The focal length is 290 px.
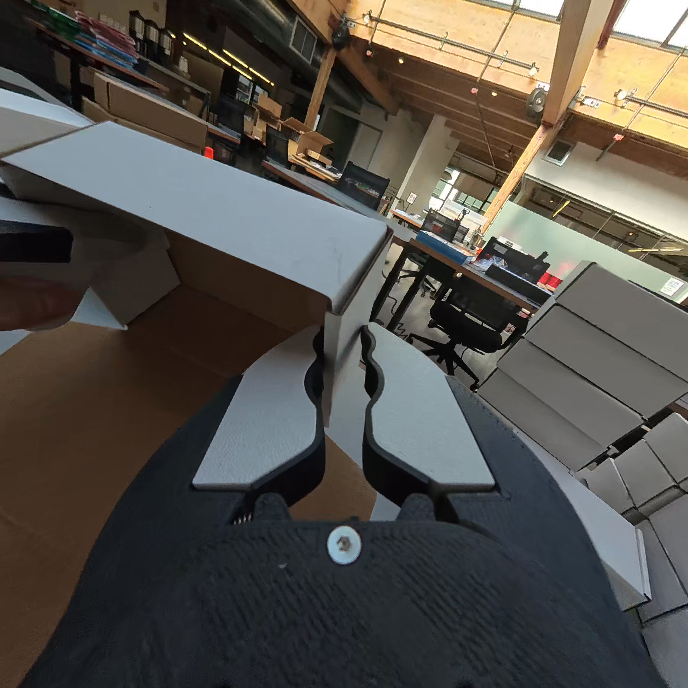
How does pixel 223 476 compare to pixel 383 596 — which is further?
pixel 223 476

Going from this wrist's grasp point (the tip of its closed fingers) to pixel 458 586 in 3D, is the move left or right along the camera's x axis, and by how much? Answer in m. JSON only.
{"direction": "right", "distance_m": 0.017}

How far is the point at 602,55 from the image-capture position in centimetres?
439.0

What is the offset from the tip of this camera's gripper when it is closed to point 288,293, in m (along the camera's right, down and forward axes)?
(-0.037, -0.026, 0.046)

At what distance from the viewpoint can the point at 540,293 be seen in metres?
1.539

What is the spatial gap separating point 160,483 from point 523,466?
8.2 centimetres

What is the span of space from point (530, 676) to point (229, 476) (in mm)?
59

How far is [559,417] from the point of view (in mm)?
375

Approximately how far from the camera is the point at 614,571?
0.265m

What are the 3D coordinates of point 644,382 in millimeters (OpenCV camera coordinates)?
(333, 42, 320)

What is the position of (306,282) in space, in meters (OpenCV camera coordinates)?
(-0.012, -0.019, 0.090)

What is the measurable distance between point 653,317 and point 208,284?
435 mm

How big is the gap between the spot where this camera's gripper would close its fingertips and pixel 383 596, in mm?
111

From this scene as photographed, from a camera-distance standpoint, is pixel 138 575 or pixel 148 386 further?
pixel 148 386

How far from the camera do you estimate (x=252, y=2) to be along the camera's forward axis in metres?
4.963

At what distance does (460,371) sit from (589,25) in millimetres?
3660

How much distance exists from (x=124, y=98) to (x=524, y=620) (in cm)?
72.6

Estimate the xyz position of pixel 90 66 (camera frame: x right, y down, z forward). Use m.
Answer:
(-2.559, -2.805, 2.914)

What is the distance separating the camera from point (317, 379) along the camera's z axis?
10.6cm

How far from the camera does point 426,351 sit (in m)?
2.149

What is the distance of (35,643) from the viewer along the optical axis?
12.0 cm

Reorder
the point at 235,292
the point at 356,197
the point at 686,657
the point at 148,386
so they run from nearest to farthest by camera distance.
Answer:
1. the point at 148,386
2. the point at 235,292
3. the point at 686,657
4. the point at 356,197

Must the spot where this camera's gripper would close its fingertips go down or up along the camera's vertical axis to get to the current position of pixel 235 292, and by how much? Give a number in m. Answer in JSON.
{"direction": "up", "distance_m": 0.030}

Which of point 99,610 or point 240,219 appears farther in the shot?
point 240,219

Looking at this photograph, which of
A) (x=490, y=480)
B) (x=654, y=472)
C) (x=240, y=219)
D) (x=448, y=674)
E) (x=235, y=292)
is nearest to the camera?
(x=448, y=674)

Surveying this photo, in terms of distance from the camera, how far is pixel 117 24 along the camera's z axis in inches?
186.69

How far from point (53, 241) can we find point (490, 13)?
7.750 m
